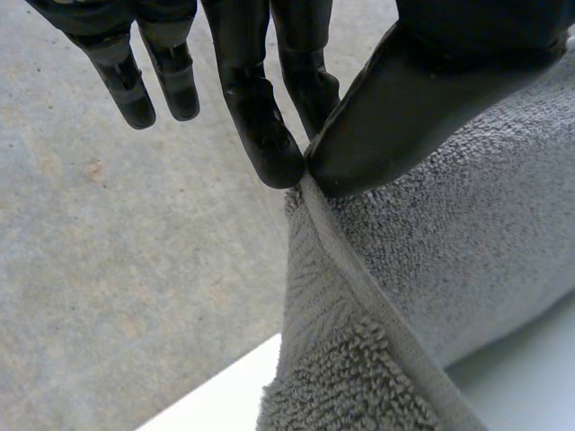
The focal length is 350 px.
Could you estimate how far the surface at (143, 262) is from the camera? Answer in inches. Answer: 23.3in
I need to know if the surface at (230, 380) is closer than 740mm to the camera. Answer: yes
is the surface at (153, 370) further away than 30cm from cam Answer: yes
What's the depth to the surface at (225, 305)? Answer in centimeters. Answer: 63.9cm
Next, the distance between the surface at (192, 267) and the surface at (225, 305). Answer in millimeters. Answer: 93mm
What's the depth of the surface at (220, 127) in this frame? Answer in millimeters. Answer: 664mm
